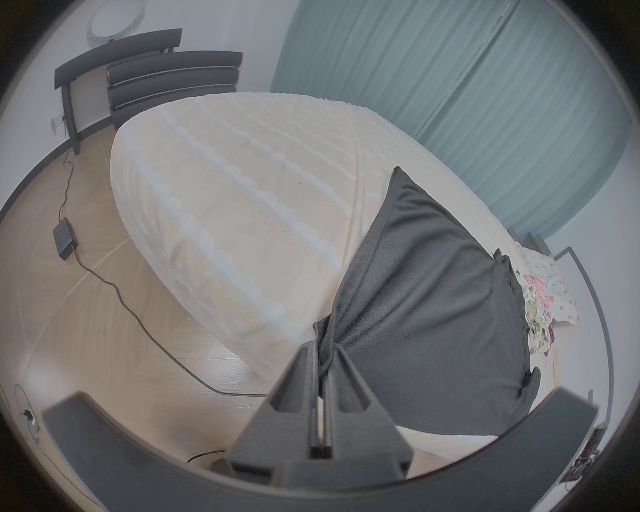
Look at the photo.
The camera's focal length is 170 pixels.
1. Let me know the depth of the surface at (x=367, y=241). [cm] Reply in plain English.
Along the camera's viewing axis, the surface at (x=367, y=241) is 18.7 cm out.
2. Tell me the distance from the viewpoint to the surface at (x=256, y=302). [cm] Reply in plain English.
Along the camera's viewing axis, the surface at (x=256, y=302) is 13.2 cm out.
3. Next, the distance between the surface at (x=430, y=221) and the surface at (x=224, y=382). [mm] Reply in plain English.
The distance separating the surface at (x=430, y=221) and the surface at (x=224, y=382) is roughly 606 mm.
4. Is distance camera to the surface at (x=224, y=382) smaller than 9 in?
No
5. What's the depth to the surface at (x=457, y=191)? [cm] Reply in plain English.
Relative to the camera, the surface at (x=457, y=191) sits at a depth of 61.7 cm.
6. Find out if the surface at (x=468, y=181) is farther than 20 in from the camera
Yes
